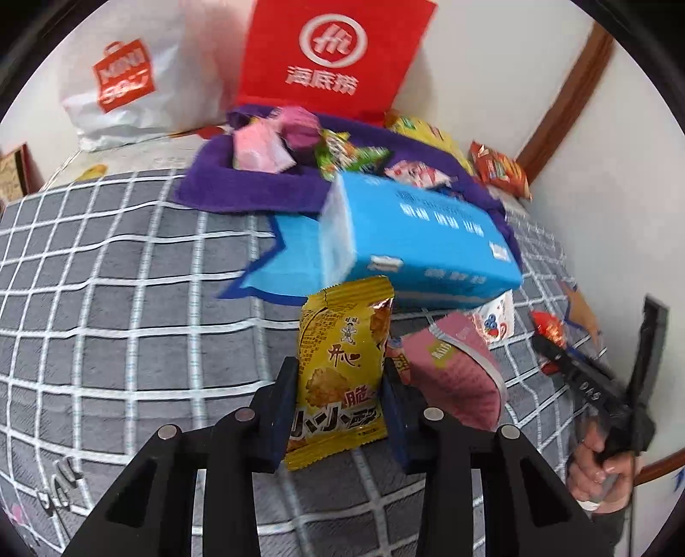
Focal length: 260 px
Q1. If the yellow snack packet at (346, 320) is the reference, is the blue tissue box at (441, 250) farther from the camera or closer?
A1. Farther

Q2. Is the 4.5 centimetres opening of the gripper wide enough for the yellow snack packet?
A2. Yes

